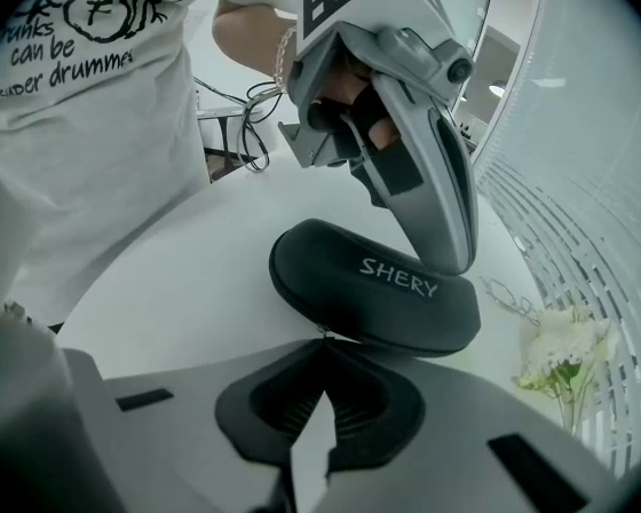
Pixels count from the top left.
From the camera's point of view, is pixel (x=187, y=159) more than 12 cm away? yes
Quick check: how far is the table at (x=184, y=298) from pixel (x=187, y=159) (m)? It's about 0.225 m.
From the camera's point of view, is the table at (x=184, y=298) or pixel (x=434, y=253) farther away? That would be the table at (x=184, y=298).
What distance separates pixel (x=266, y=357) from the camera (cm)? The depth is 7.6 cm.
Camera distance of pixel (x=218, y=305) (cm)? 11.3 cm, roughly.
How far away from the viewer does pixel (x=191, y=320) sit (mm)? About 102 mm from the camera.
